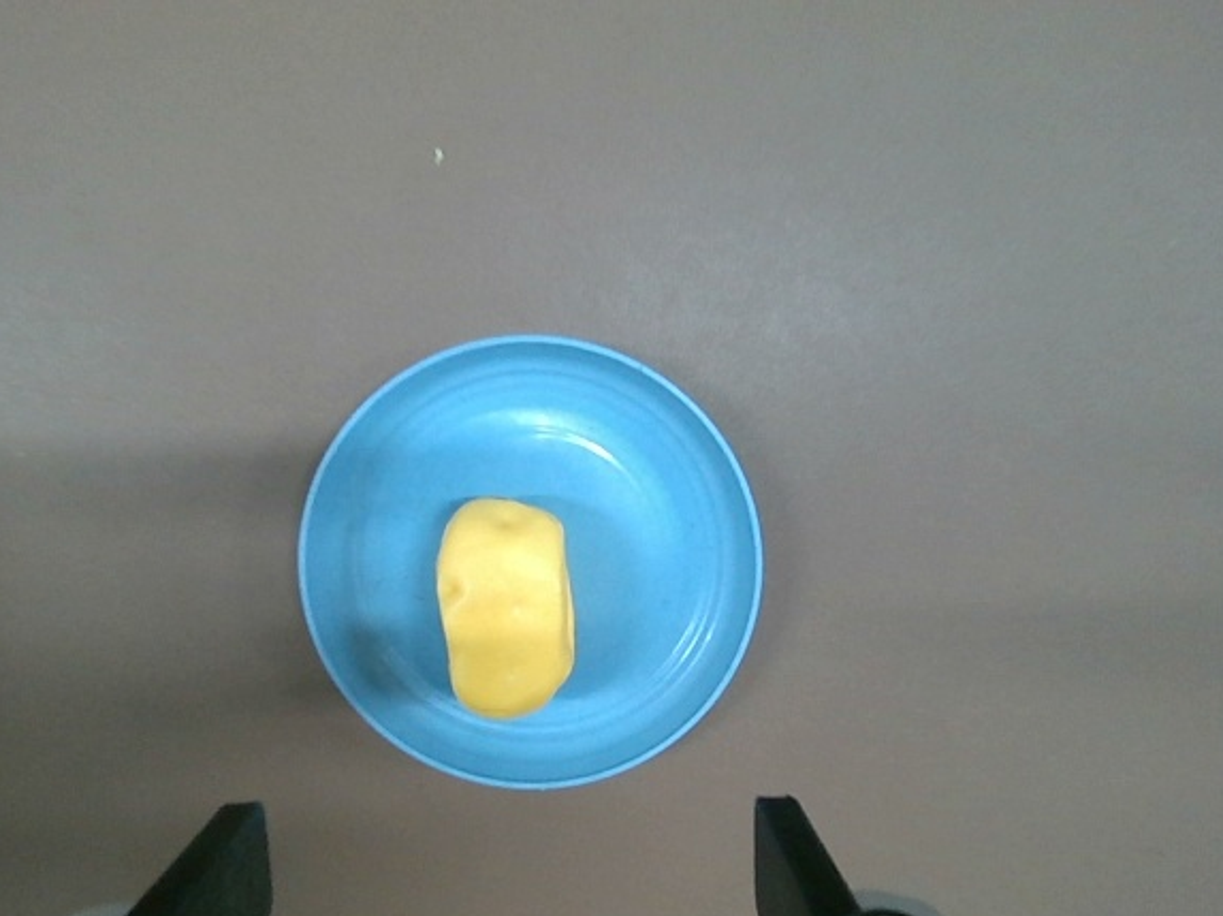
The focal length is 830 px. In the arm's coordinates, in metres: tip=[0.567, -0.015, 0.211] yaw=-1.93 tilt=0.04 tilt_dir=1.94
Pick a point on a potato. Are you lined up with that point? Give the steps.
Potato: pixel (506, 603)
Going straight down, the gripper lands at: (548, 605)
Offset right in the picture ≈ -0.017 m
Offset up in the picture ≈ 0.002 m
Picture right, in the arm's axes = (cos(yaw), sin(yaw)) = (cos(-1.93), sin(-1.93)) = (-0.352, -0.936)
Picture up, in the arm's axes = (-sin(yaw), cos(yaw)) = (0.936, -0.352)
Move = offset right × picture right + offset up × picture up = -0.017 × (-0.352, -0.936) + 0.002 × (0.936, -0.352) = (0.008, 0.015) m
Goal = tip + move = (0.567, -0.015) + (0.008, 0.015) = (0.575, 0.000) m
Distance to move = √(0.008² + 0.015²) = 0.017 m
Lined up (within 0.02 m)? 0.017 < 0.02, so yes
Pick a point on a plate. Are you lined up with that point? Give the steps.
Plate: pixel (690, 534)
Going straight down, the gripper lands at: (548, 605)
Offset right in the picture ≈ 0.060 m
Offset up in the picture ≈ 0.022 m
Picture right, in the arm's axes = (cos(yaw), sin(yaw)) = (cos(-1.93), sin(-1.93)) = (-0.352, -0.936)
Picture up, in the arm's axes = (-sin(yaw), cos(yaw)) = (0.936, -0.352)
Move = offset right × picture right + offset up × picture up = 0.060 × (-0.352, -0.936) + 0.022 × (0.936, -0.352) = (-0.001, -0.064) m
Goal = tip + move = (0.567, -0.015) + (-0.001, -0.064) = (0.566, -0.079) m
Distance to move = √((-0.001)² + (-0.064)²) = 0.064 m
Lined up (within 0.02 m)? 0.064 ≥ 0.02, so no
